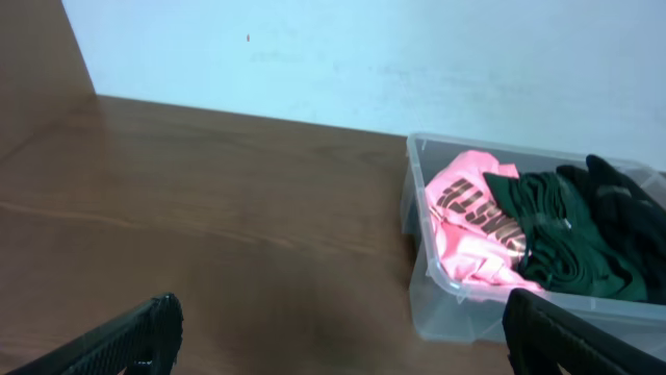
The photo places the white wall at (x=364, y=52) at a depth of 64 cm.
From the look of it, pixel (x=87, y=242) is 45 cm from the camera.
From the look of it, pixel (x=69, y=224) is 47 cm from the camera.
The z-distance from the camera to pixel (x=157, y=92) is 74 cm.
